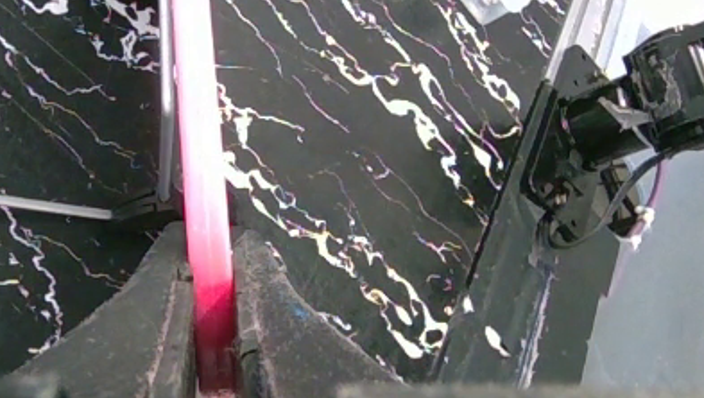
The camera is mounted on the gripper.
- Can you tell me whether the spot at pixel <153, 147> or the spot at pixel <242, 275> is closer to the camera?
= spot at pixel <242, 275>
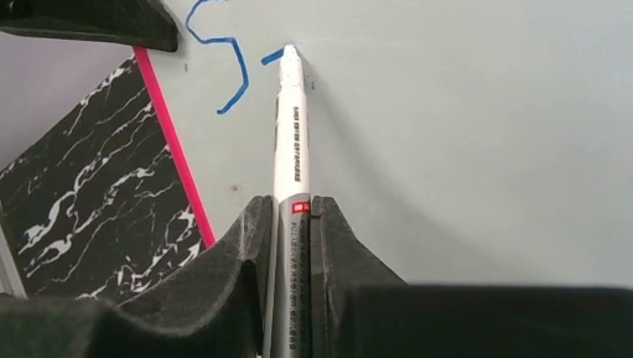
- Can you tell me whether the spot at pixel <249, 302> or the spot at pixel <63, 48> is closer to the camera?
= spot at pixel <249, 302>
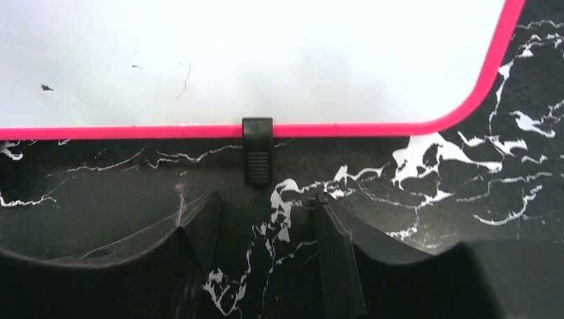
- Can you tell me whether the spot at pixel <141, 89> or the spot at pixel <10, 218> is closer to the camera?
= spot at pixel <141, 89>
